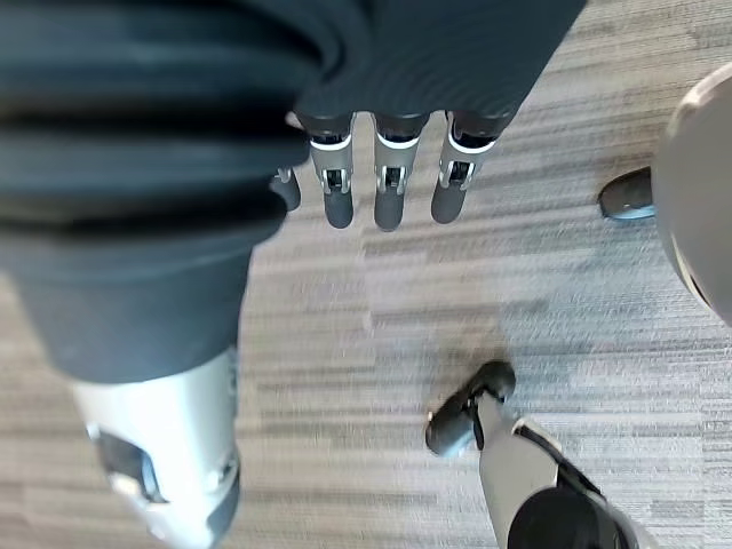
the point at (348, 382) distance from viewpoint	61.0 cm.
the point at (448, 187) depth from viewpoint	15.4 cm.
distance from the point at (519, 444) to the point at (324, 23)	39.0 cm.
